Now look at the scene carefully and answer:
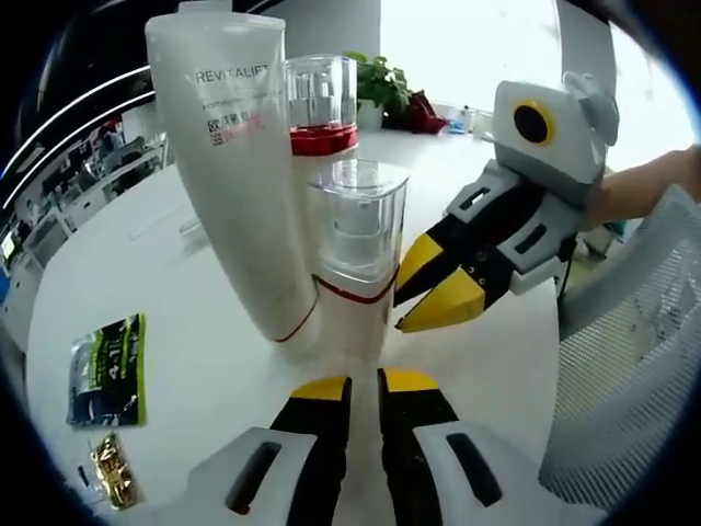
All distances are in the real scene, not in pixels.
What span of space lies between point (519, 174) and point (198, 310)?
275mm

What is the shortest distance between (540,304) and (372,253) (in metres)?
0.211

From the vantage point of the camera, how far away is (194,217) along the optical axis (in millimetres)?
300

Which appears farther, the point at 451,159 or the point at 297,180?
the point at 451,159

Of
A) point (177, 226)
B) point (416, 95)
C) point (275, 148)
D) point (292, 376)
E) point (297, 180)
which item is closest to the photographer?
point (275, 148)

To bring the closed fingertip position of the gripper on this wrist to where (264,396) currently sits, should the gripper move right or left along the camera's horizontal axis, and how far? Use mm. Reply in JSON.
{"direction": "left", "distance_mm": 55}

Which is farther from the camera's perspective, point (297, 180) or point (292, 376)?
point (292, 376)

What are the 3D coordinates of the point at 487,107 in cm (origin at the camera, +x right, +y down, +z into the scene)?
(122.6, -142.6, 151.4)

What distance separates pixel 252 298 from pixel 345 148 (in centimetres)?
8.4

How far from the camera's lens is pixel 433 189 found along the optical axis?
1.169 feet

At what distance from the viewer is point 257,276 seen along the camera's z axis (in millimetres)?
91

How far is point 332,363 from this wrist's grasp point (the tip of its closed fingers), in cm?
2.9

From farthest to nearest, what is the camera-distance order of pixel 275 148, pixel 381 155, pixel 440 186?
pixel 381 155 > pixel 440 186 > pixel 275 148

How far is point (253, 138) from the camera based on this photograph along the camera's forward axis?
0.066 m

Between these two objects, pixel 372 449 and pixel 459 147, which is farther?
pixel 459 147

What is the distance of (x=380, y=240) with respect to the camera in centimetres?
6.8

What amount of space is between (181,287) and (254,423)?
0.530ft

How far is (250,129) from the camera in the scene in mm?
63

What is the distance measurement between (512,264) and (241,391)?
6.96 inches

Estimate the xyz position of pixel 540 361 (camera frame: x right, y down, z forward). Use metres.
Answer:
(0.151, 0.079, 0.130)

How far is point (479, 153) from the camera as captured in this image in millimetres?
627

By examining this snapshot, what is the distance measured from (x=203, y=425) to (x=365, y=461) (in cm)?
10.6

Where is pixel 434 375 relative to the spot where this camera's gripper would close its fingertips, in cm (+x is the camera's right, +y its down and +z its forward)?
(5.6, 2.4, 1.1)

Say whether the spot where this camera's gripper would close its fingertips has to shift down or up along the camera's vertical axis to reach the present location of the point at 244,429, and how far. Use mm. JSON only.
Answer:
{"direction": "down", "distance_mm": 52}

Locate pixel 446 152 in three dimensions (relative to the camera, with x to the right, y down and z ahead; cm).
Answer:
(26.1, -31.4, 57.2)

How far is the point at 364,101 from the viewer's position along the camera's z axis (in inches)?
28.66

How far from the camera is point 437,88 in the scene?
1.639 metres
